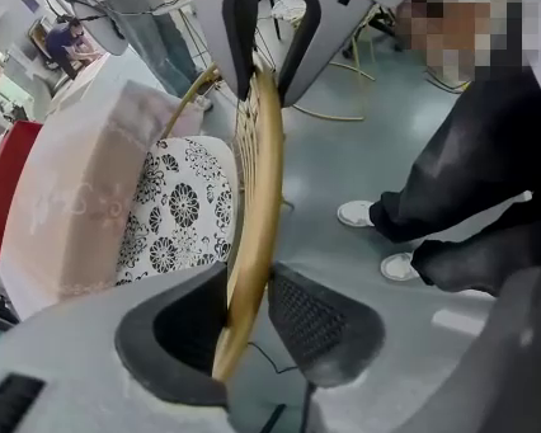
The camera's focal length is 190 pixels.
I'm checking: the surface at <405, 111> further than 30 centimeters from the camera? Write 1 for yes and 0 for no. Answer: 1
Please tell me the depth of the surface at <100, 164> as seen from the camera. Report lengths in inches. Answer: 10.6 inches.
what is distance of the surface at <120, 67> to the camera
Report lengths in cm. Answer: 149.0 centimeters.
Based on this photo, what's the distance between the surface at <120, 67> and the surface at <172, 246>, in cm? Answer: 273.1 centimeters.
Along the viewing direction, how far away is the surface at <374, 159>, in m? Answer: 0.805 meters.
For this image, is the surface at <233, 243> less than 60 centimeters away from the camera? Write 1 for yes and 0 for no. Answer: 1
